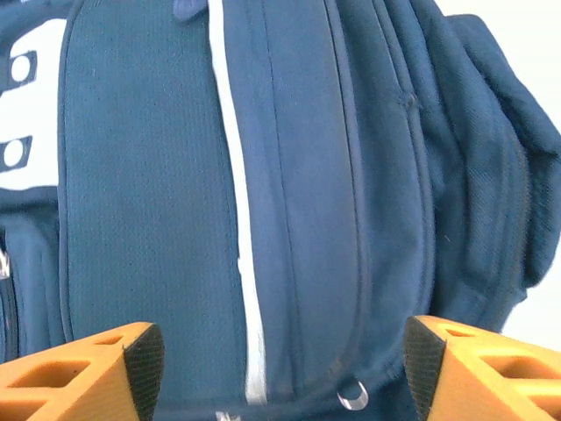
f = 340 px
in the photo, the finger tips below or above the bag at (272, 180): below
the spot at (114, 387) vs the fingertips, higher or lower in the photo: lower
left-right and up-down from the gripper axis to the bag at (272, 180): 0.4cm left; 1.6cm up
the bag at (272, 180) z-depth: 15.3cm
